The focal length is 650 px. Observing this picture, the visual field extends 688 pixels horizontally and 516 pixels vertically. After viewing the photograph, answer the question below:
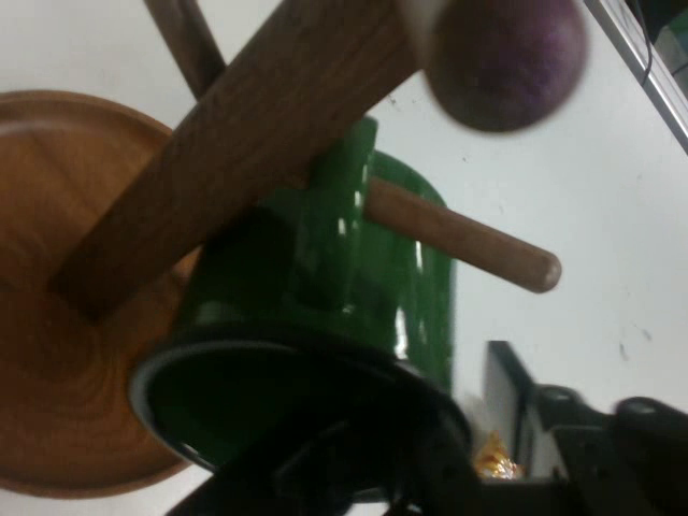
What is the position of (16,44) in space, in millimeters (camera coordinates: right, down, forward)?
(-126, -82, 252)

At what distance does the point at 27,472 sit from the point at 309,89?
162 millimetres

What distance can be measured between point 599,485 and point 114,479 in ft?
0.55

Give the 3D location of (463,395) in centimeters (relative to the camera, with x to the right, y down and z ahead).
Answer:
(6.1, 7.1, 33.5)

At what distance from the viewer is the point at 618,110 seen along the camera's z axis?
0.54m

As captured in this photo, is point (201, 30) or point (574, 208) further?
point (574, 208)

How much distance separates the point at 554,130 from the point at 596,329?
14.6cm

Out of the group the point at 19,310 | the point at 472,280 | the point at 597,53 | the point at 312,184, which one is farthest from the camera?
the point at 597,53

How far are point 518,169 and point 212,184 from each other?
1.064 feet

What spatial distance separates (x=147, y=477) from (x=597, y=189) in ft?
1.25

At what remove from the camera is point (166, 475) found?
22.2 cm

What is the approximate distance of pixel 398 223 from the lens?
0.14 m

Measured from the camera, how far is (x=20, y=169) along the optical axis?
0.23 metres

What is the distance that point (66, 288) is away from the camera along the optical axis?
0.22 meters

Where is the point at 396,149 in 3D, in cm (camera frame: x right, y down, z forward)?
(2.9, -6.0, 36.5)

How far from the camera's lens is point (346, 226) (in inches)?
4.81

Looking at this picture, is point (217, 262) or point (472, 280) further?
point (472, 280)

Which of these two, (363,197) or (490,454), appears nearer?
(363,197)

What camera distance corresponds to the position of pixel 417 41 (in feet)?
0.32

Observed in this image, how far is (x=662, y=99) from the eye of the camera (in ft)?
2.37

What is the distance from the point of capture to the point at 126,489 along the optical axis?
21.7cm

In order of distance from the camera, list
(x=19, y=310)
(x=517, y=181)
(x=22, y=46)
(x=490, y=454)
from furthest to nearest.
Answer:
(x=517, y=181) > (x=490, y=454) > (x=22, y=46) > (x=19, y=310)

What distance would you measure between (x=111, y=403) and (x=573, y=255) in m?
0.32
